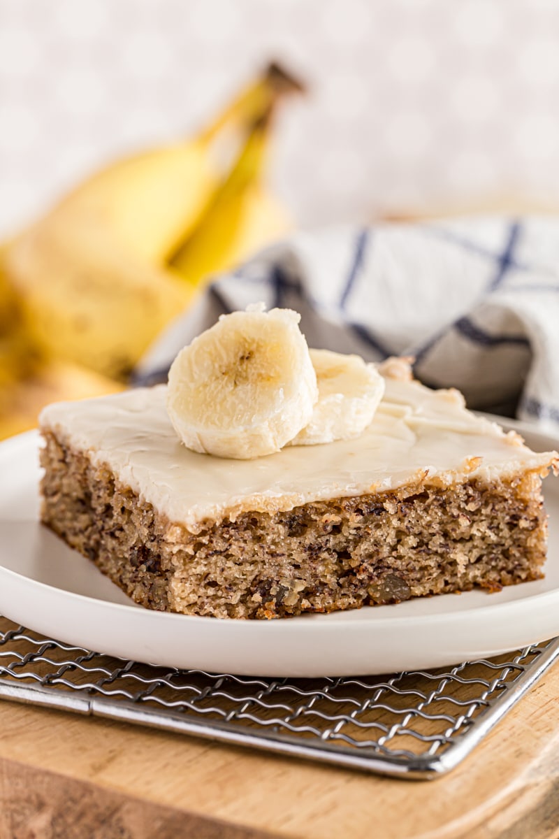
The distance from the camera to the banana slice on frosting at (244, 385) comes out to 0.284 meters.
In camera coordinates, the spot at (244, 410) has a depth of 0.282 meters.
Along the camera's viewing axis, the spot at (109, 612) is 0.253 meters out.
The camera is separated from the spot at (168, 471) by 0.278 meters.
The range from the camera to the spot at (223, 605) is 0.277 meters.
